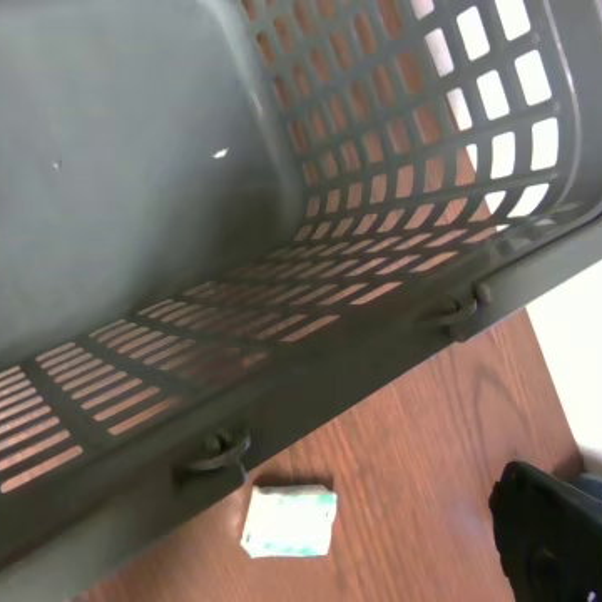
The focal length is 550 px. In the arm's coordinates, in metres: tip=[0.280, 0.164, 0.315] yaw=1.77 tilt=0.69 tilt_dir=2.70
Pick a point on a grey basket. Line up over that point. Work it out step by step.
Grey basket: pixel (191, 201)
Spot straight below the gripper: (125, 440)
Error right in the picture ≈ 0.117 m
Error up in the picture ≈ 0.138 m
Picture right, in the arm's axes = (cos(yaw), sin(yaw)) = (cos(1.77), sin(1.77)) = (-0.198, 0.980)
Picture up, in the arm's axes = (-sin(yaw), cos(yaw)) = (-0.980, -0.198)
Move = error right × picture right + error up × picture up = 0.117 × (-0.198, 0.980) + 0.138 × (-0.980, -0.198) = (-0.158, 0.087) m
Target = tip + move = (0.280, 0.164) + (-0.158, 0.087) = (0.122, 0.251) m
Distance to move = √((-0.158)² + 0.087²) = 0.180 m
Lined up before the move (within 0.02 m)? 0.180 ≥ 0.02, so no
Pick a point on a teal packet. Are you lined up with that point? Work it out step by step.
Teal packet: pixel (290, 519)
Spot straight below the gripper: (125, 440)
Error right in the picture ≈ 0.208 m
Error up in the picture ≈ -0.113 m
Picture right, in the arm's axes = (cos(yaw), sin(yaw)) = (cos(1.77), sin(1.77)) = (-0.198, 0.980)
Picture up, in the arm's axes = (-sin(yaw), cos(yaw)) = (-0.980, -0.198)
Move = error right × picture right + error up × picture up = 0.208 × (-0.198, 0.980) + (-0.113) × (-0.980, -0.198) = (0.070, 0.226) m
Target = tip + move = (0.280, 0.164) + (0.070, 0.226) = (0.350, 0.390) m
Distance to move = √(0.070² + 0.226²) = 0.237 m
Lined up (within 0.02 m)? 0.237 ≥ 0.02, so no
